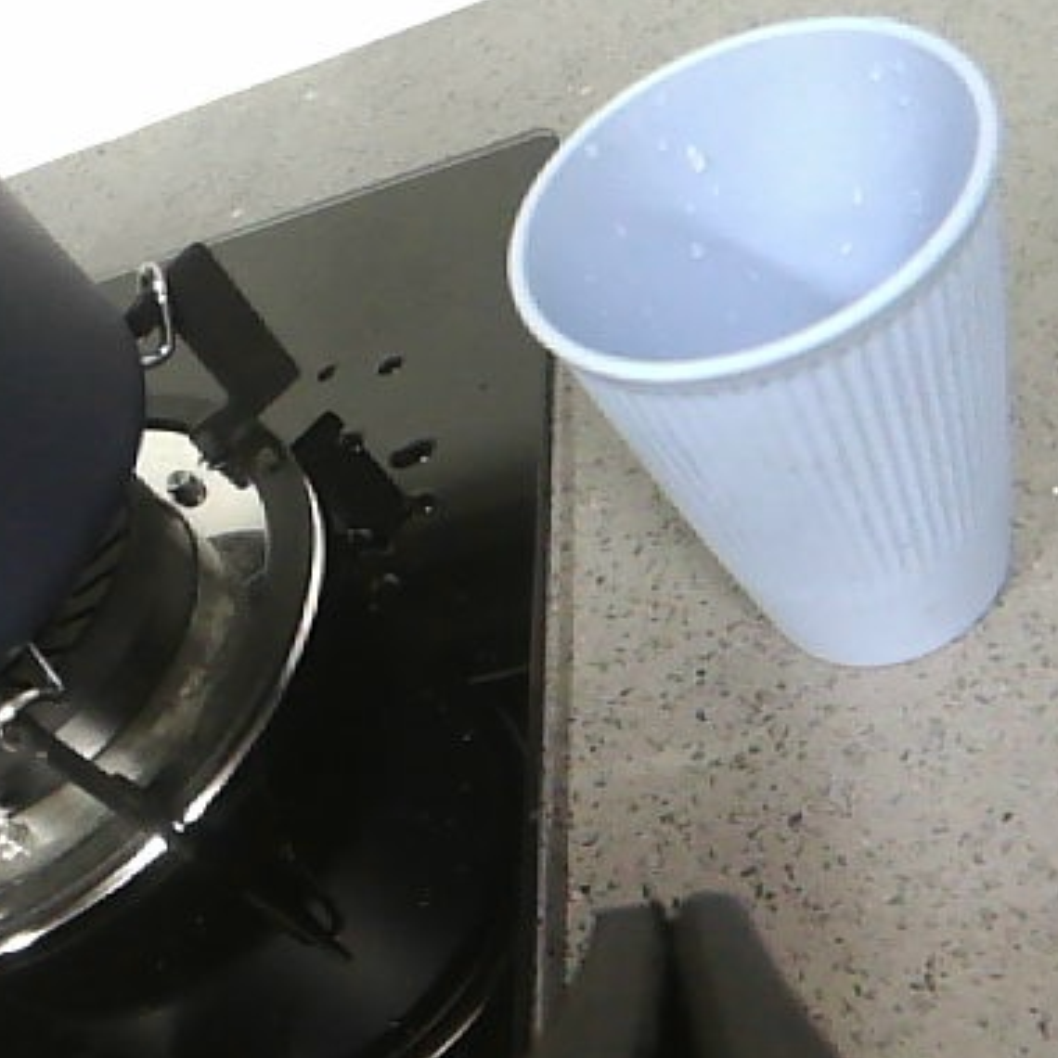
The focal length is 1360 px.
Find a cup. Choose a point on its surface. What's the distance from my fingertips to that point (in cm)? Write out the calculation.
Where the fingertips would meet: at (691, 1003), depth ≈ 11.7 cm
Cup: at (758, 251), depth ≈ 27.5 cm
Forward = object depth − fingertip depth = 27.5 − 11.7 = 15.8 cm
Right of the fingertips ≈ 1.4 cm
Down from the fingertips ≈ -10.9 cm
Distance = √(forward² + right² + down²) = √(15.8² + 1.4² + (-10.9)²) = 19.2 cm
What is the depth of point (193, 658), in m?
0.34
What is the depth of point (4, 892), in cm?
32.2
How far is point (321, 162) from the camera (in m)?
0.48
